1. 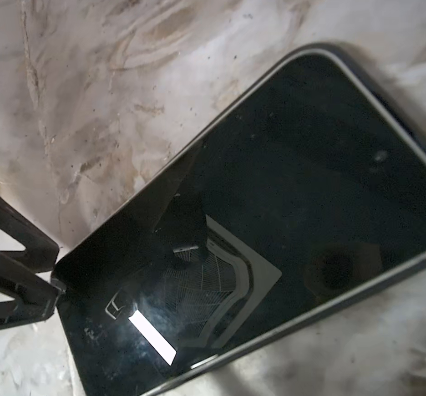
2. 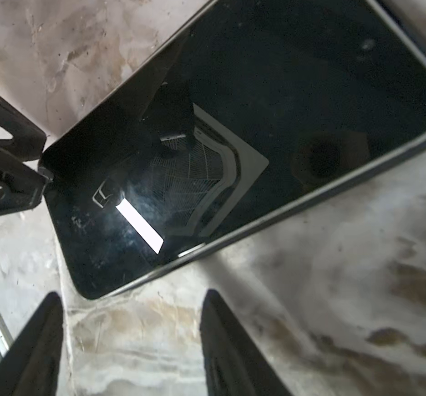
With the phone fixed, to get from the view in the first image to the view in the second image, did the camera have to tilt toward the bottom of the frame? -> yes
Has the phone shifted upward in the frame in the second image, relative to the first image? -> yes
